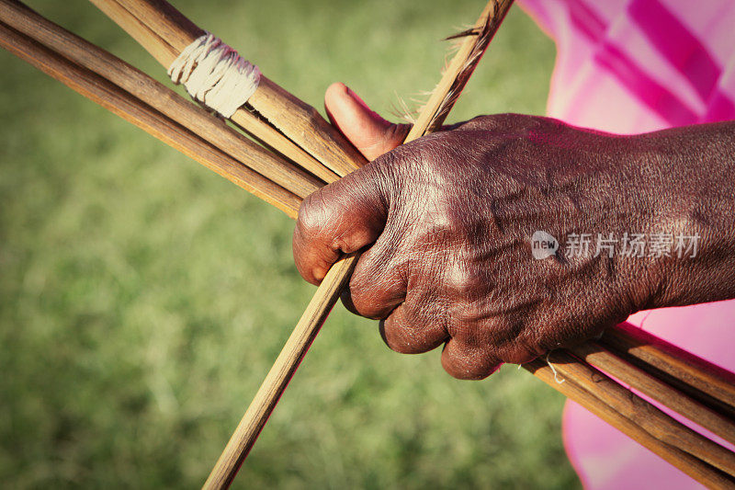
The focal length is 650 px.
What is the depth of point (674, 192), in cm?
24.7
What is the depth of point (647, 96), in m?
0.337
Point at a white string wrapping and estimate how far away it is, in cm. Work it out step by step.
Location: (215, 74)
Endpoints: (179, 54), (251, 95)
Apparent size = √((251 − 179)² + (95 − 54)²) = 83 px
Physical size ≈ 3.3 cm
Distance = focal length × physical size / apparent size = 650 × 3.3 / 83 = 25.8 cm
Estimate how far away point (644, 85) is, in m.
0.337
